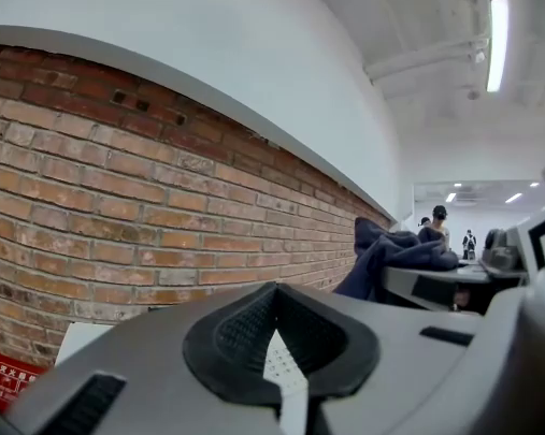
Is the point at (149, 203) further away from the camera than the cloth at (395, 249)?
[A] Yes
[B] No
[A] Yes
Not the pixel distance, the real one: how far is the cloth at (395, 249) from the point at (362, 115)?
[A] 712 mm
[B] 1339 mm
[B] 1339 mm
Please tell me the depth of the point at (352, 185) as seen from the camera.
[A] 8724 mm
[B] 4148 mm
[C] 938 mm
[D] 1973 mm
[C] 938 mm
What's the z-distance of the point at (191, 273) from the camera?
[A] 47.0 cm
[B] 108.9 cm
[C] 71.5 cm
[A] 47.0 cm
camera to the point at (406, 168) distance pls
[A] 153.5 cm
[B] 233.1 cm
[B] 233.1 cm
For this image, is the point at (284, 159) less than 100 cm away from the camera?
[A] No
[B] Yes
[B] Yes
